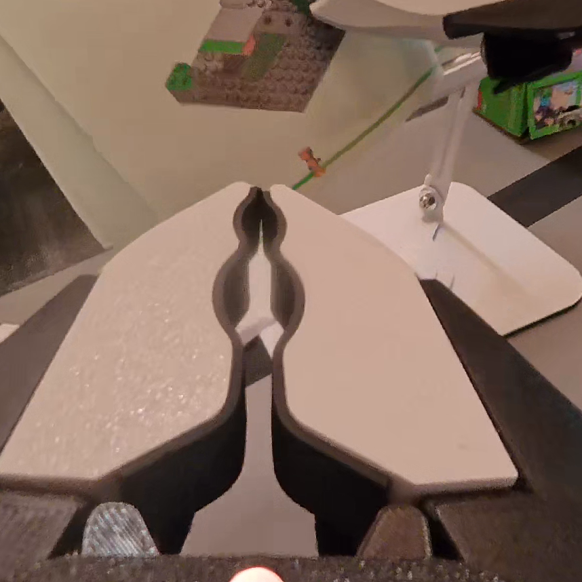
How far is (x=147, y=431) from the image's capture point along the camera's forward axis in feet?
0.230

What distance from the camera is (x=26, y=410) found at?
71 millimetres

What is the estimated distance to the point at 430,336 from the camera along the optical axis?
8.7cm

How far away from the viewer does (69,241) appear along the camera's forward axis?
164.9 centimetres

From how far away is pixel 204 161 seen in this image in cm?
22.5

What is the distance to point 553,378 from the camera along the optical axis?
1.156 feet

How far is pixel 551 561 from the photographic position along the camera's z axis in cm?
6.2

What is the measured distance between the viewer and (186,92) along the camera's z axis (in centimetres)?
21.5

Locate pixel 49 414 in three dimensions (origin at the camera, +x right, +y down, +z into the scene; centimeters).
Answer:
(-3.1, 1.5, 7.1)

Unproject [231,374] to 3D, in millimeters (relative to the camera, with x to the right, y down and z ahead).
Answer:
(-9, 11, 78)

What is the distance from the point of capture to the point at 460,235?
1.457ft
